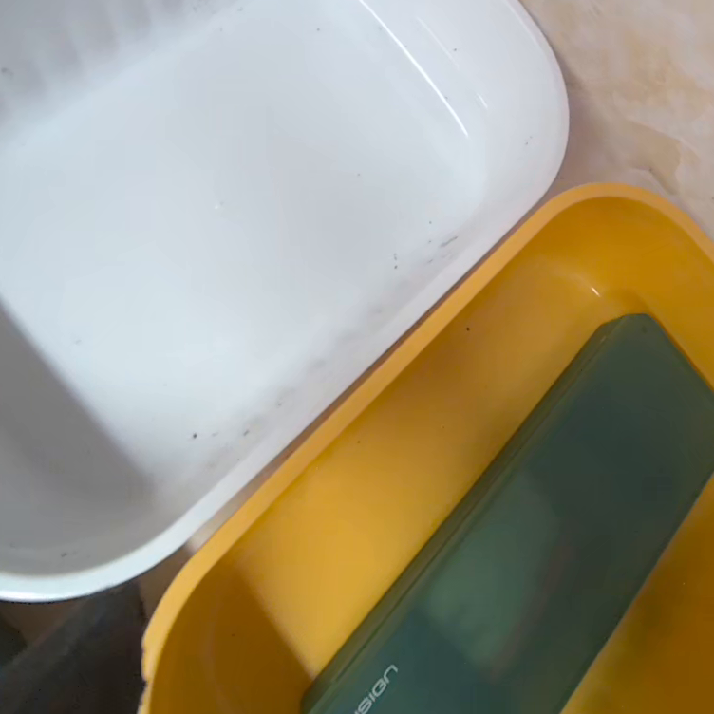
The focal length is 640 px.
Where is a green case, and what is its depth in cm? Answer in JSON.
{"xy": [432, 704], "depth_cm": 21.7}
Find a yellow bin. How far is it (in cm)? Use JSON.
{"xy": [268, 602], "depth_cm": 23.1}
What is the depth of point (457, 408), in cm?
26.8
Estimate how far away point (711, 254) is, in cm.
24.8
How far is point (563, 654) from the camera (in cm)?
23.6
